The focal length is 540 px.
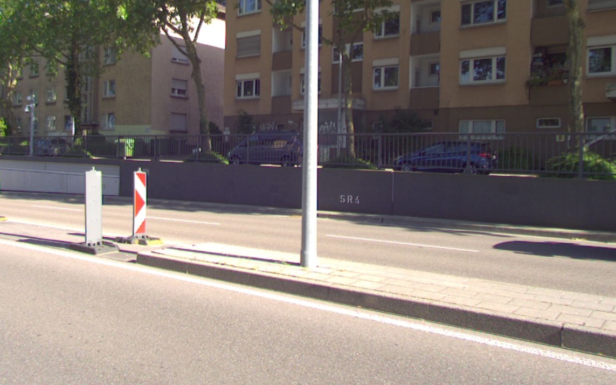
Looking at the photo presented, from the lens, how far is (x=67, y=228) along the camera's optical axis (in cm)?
1075

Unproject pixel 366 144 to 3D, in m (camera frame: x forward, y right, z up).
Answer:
(30.39, 3.18, 2.59)

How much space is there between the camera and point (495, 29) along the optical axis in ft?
86.3

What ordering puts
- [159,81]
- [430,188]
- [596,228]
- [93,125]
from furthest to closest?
[93,125], [159,81], [430,188], [596,228]

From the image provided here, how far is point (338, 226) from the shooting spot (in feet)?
43.3

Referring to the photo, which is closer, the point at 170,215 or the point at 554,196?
the point at 554,196

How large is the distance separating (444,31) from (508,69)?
6.45 meters

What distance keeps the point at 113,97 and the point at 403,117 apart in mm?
26598

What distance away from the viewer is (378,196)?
15.1 meters

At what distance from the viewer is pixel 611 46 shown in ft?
78.6

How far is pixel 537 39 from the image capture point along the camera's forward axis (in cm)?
2532

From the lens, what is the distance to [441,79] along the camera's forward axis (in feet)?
91.2

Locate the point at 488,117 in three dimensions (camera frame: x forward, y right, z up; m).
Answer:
(26.72, 8.43, 3.49)

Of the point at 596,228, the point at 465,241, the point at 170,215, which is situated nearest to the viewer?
the point at 465,241

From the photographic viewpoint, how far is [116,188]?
21.5 m

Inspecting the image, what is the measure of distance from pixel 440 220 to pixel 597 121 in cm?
1444

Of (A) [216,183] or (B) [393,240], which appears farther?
(A) [216,183]

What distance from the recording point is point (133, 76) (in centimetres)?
4149

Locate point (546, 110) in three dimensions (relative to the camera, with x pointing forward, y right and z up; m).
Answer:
(25.39, 10.45, 3.61)

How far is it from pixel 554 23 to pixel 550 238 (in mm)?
16440

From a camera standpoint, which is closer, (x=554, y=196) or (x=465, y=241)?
(x=465, y=241)

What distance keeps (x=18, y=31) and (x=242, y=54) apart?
1456 cm

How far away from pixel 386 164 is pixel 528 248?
5.96 m
